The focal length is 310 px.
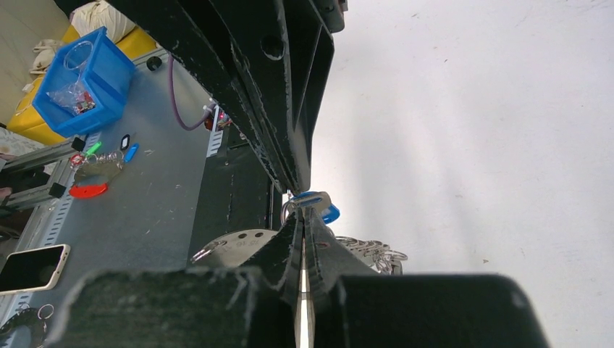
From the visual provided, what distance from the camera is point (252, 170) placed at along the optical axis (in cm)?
50.5

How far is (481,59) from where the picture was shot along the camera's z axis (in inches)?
17.71

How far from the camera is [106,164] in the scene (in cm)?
66.0

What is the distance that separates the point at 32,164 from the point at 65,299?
0.450 metres

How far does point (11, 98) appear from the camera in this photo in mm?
2134

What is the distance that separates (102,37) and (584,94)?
0.947m

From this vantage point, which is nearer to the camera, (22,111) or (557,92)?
(557,92)

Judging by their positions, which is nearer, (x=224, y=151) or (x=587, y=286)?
(x=587, y=286)

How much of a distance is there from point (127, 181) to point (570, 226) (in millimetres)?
693

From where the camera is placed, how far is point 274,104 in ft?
0.398

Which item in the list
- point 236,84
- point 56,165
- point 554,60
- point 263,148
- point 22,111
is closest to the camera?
point 236,84

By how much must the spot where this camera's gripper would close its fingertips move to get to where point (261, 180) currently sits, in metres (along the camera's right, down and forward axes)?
(-0.070, -0.012, 0.339)

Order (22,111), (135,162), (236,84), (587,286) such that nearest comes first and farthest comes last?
(236,84), (587,286), (135,162), (22,111)

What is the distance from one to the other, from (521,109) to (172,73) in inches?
28.43

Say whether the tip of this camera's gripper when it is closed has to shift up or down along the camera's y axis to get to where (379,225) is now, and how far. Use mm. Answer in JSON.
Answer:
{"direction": "down", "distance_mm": 41}

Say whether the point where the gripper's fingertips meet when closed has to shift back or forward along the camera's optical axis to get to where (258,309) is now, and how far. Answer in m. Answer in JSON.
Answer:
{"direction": "back", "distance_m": 0.113}

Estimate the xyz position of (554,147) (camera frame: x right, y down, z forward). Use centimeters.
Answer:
(28.2, -3.3, 35.4)

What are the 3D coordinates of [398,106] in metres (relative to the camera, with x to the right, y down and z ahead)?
(0.135, -0.103, 0.462)

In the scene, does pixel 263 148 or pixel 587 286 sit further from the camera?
pixel 587 286

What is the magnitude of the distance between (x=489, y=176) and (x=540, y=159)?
5.7 cm

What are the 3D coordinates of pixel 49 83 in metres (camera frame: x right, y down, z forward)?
(-0.615, -0.222, 0.738)

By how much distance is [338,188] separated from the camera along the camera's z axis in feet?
1.412

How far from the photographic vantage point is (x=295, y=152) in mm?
143

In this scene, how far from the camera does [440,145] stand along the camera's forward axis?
0.407 meters

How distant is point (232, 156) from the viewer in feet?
1.758

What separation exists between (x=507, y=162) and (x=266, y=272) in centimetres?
38.2

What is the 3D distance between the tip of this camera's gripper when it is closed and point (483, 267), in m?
0.263
